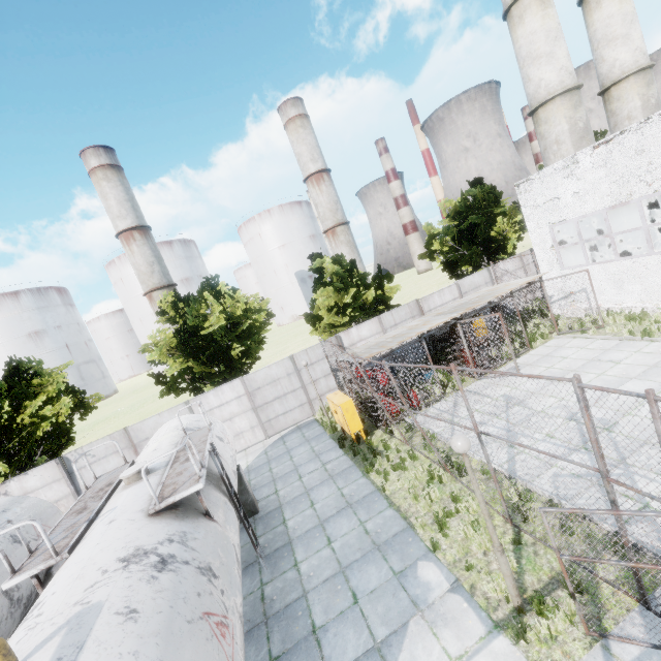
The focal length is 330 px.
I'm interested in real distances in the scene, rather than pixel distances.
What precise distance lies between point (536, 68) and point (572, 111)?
3.47m

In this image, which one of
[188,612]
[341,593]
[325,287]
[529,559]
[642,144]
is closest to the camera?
[188,612]

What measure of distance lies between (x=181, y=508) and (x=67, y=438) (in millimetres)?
16961

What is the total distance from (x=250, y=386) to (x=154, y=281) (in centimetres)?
4896

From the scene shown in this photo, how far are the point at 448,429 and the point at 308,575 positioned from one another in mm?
6808

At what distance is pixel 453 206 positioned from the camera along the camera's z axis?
24156mm

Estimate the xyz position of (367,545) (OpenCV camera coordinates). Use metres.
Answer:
(0.94, 5.54, 8.50)

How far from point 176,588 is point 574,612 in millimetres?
6263

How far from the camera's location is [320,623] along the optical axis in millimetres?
7000

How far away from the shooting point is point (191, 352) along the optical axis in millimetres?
18672

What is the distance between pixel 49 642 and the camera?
140 inches

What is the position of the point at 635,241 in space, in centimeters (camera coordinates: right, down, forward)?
(1932, -566, 2092)

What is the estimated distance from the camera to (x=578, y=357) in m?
13.7

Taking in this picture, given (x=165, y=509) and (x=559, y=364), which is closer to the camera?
(x=165, y=509)

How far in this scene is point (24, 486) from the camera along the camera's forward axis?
1507 centimetres

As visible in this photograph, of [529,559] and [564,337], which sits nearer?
[529,559]

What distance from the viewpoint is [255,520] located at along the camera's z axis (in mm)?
11406

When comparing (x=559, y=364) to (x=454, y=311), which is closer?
(x=559, y=364)

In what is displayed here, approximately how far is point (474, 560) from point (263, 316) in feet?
60.4

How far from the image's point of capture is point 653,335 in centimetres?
1295

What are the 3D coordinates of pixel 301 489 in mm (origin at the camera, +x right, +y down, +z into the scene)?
(-1085, 5842, 12180)

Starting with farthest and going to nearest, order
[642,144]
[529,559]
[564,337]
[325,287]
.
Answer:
[325,287] → [564,337] → [642,144] → [529,559]

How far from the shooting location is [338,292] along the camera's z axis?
2088cm
